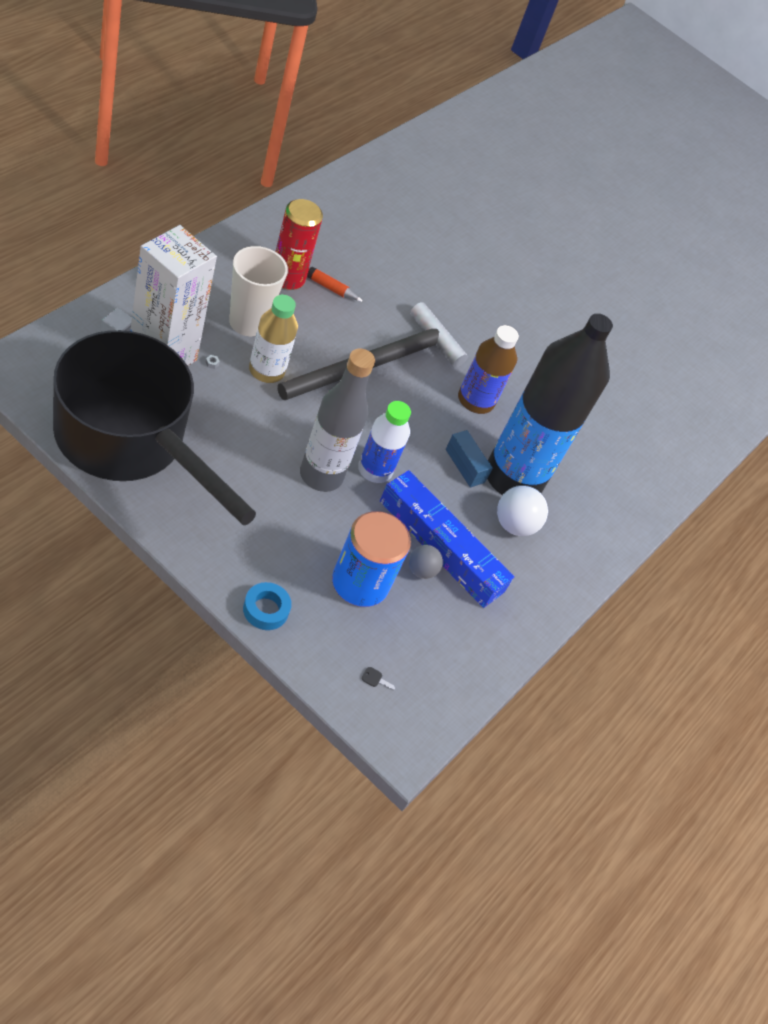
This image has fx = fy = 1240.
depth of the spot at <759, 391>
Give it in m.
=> around 1.95 m
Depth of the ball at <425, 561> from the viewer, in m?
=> around 1.55 m
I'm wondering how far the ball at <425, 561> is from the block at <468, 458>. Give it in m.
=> around 0.19 m
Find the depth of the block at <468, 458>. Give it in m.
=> around 1.67 m
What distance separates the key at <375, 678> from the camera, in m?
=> around 1.48 m
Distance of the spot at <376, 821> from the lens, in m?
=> around 2.08 m
